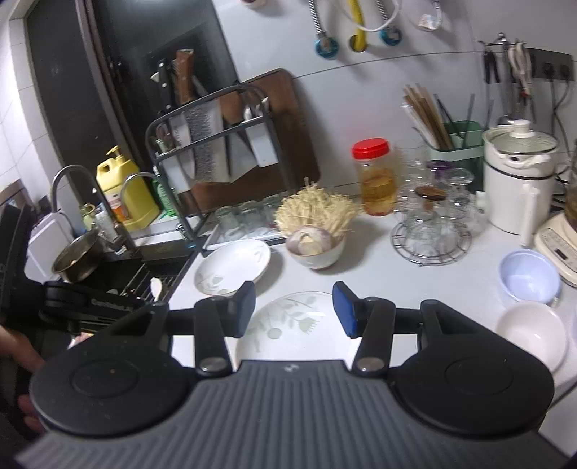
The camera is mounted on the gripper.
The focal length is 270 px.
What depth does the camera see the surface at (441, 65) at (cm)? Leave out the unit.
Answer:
49.5
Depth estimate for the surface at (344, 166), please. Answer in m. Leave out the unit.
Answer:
0.681
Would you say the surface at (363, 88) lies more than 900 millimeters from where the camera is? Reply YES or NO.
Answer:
NO
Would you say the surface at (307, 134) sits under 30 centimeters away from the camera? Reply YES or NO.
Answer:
NO
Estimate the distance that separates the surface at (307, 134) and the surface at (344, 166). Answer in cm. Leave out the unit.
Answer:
13.9
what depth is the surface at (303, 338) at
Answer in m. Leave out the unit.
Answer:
0.384
